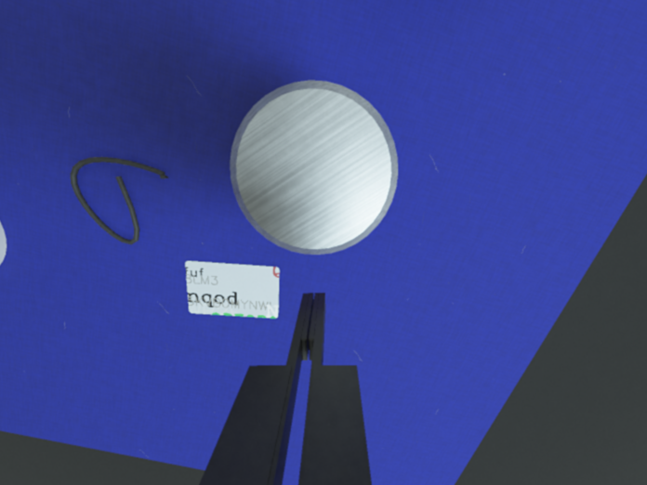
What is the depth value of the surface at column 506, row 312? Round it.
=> 25cm.
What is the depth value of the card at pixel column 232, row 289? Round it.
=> 25cm.
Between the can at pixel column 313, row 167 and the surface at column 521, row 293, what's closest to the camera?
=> The can at pixel column 313, row 167.
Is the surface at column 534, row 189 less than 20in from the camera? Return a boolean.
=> True
